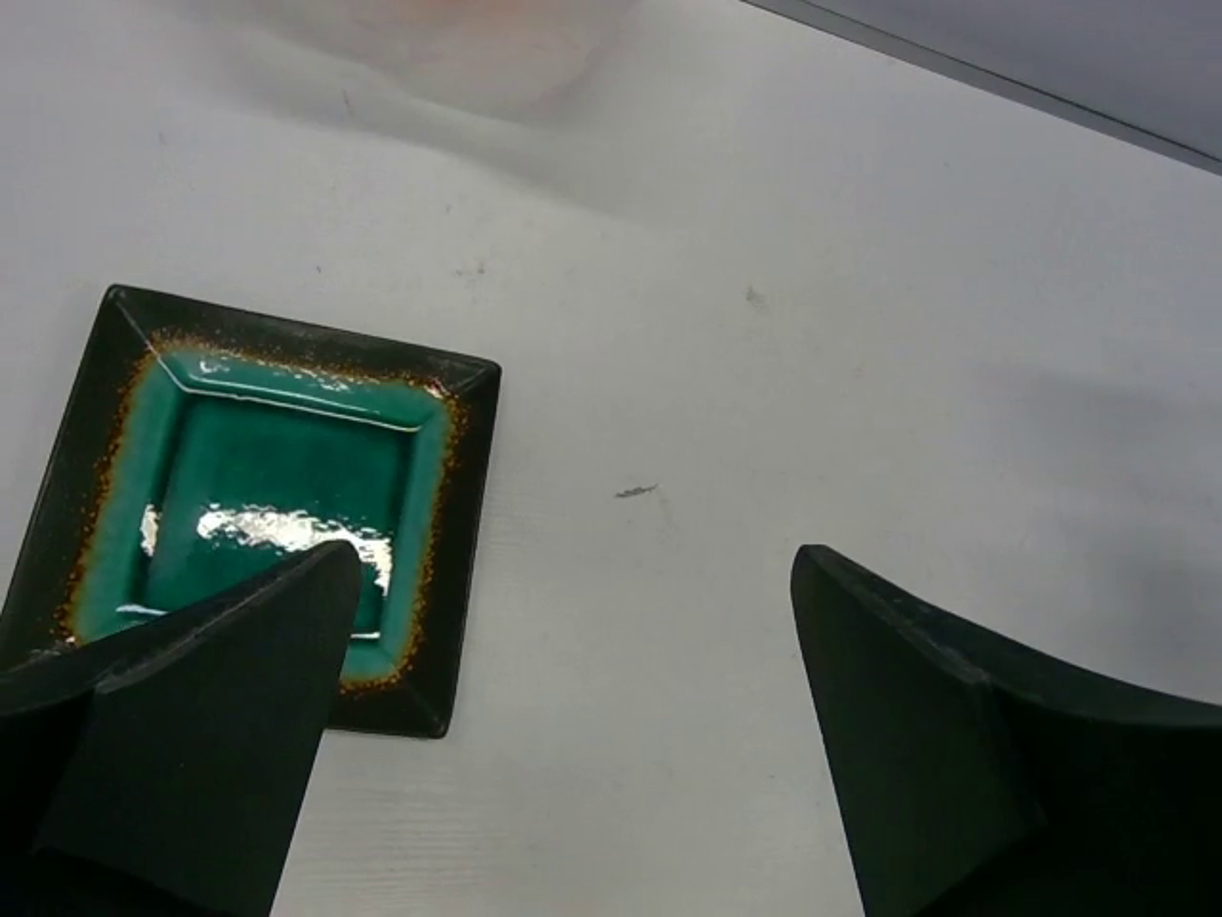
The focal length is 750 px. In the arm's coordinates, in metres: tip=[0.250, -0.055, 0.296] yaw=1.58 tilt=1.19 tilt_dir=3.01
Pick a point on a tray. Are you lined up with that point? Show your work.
Tray: pixel (287, 478)
Where the gripper would land if it went straight down: (429, 636)
Offset right in the picture ≈ -0.079 m
Offset up in the picture ≈ 0.080 m
Picture right, in the arm's axes = (cos(yaw), sin(yaw)) = (cos(1.58), sin(1.58)) = (-0.009, 1.000)
Picture up, in the arm's axes = (-sin(yaw), cos(yaw)) = (-1.000, -0.009)
Move = offset right × picture right + offset up × picture up = -0.079 × (-0.009, 1.000) + 0.080 × (-1.000, -0.009) = (-0.079, -0.080) m
Target = tip + move = (0.250, -0.055) + (-0.079, -0.080) = (0.171, -0.135) m
Distance to move = √((-0.079)² + (-0.080)²) = 0.112 m
Lined up (within 0.02 m)? 0.112 ≥ 0.02, so no
